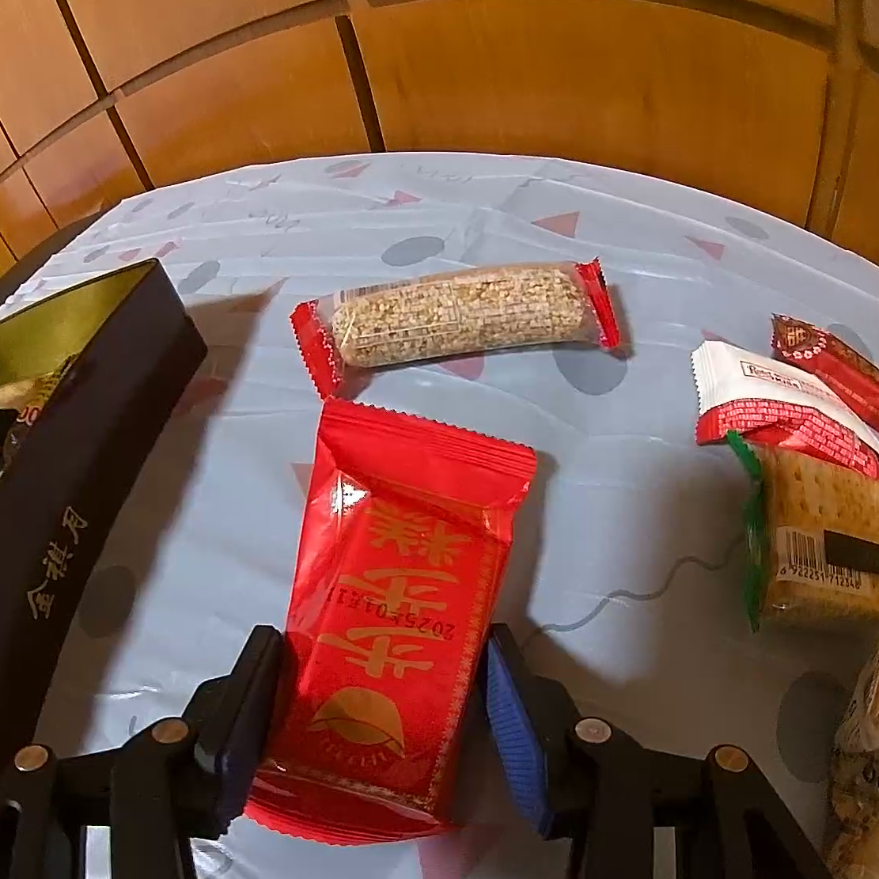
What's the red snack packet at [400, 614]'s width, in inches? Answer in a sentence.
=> The width of the red snack packet at [400, 614] is 1.7 in.
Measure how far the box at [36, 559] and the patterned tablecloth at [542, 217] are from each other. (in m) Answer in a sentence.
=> The box at [36, 559] and the patterned tablecloth at [542, 217] sit about 0.277 m from each other.
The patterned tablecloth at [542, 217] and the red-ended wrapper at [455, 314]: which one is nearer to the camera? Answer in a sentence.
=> The nearer to the camera, of the patterned tablecloth at [542, 217] and the red-ended wrapper at [455, 314], is the red-ended wrapper.
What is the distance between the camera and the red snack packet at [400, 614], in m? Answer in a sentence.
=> From the viewpoint of this photo, the red snack packet at [400, 614] is 0.104 m away.
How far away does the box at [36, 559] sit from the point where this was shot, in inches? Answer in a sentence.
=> The depth of the box at [36, 559] is 5.1 in.
